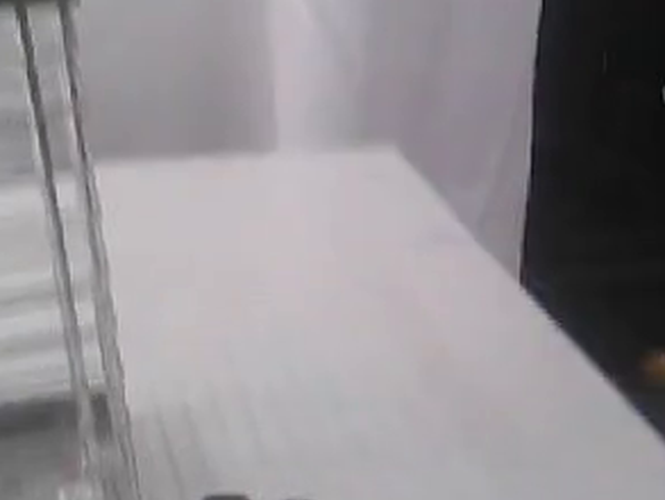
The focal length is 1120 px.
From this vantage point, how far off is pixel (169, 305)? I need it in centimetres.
56.9 cm from the camera.
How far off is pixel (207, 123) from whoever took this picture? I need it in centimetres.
About 78.1 cm from the camera.
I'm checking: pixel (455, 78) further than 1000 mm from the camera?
no
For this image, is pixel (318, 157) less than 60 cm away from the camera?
no
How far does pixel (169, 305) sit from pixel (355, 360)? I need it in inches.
Somewhere around 4.3 in.
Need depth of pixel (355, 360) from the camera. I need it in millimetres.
Depth: 520 mm.
